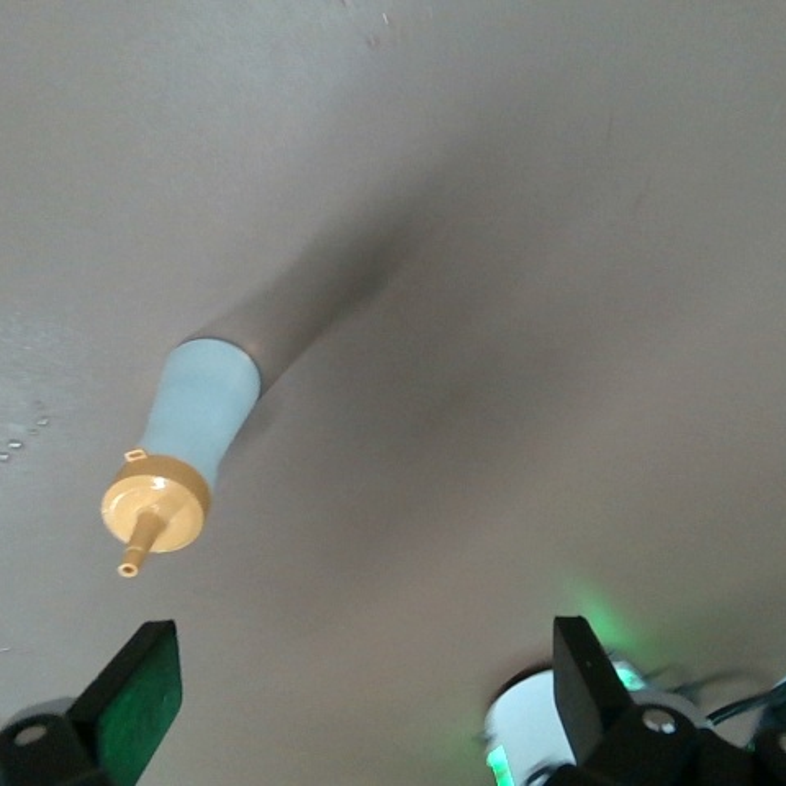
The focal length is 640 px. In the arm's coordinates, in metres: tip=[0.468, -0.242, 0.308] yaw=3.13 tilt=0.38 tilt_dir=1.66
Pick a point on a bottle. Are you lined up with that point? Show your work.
Bottle: pixel (192, 436)
Where the gripper would land: (370, 267)
Error right in the image ≈ -0.107 m
Error up in the image ≈ -0.065 m
Image right, in the arm's axes = (cos(yaw), sin(yaw)) = (cos(3.13), sin(3.13)) = (-1.000, 0.012)
Image up, in the arm's axes = (-sin(yaw), cos(yaw)) = (-0.012, -1.000)
Move = error right · image right + error up · image up = -0.107 · (-1.000, 0.012) + (-0.065) · (-0.012, -1.000) = (0.108, 0.064) m
Target = tip + move = (0.468, -0.242) + (0.108, 0.064) = (0.576, -0.178) m
Distance to move = √(0.108² + 0.064²) = 0.126 m
Lined up (within 0.02 m)? 0.126 ≥ 0.02, so no
